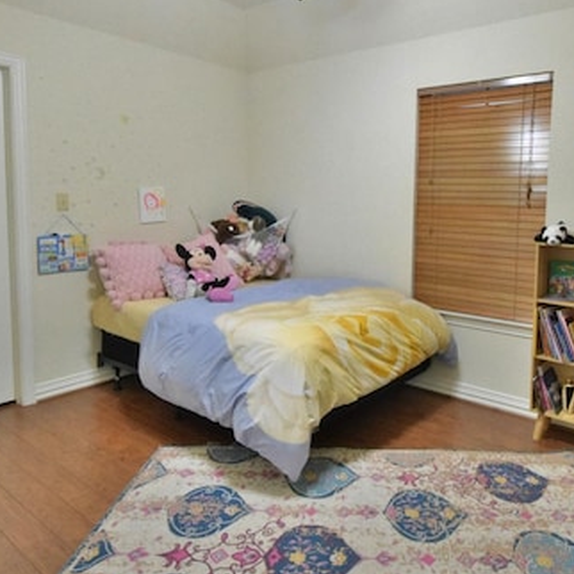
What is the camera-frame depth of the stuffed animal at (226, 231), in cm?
372.3
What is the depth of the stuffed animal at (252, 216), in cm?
403.1
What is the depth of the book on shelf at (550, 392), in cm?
262.9
